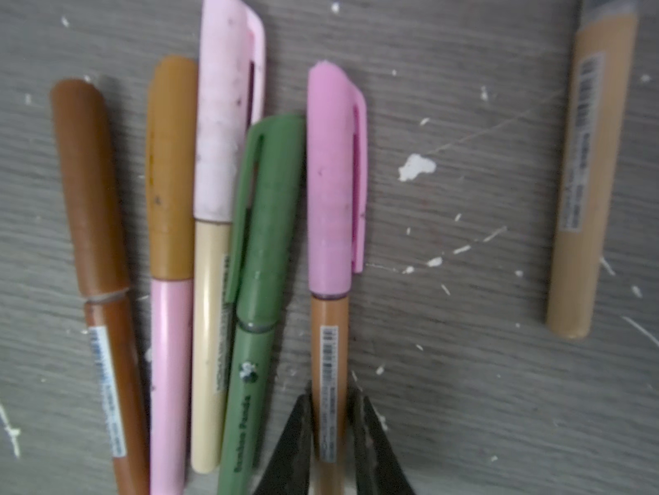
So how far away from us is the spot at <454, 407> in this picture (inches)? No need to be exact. About 4 inches from the camera.
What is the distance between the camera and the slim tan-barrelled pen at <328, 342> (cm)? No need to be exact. 8 centimetres, roughly.
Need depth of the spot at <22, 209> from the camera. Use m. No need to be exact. About 0.10 metres from the camera.
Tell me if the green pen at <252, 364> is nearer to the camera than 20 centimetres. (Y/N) Y
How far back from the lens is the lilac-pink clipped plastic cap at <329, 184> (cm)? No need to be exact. About 7 centimetres.
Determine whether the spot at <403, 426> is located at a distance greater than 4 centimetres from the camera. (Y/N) Y
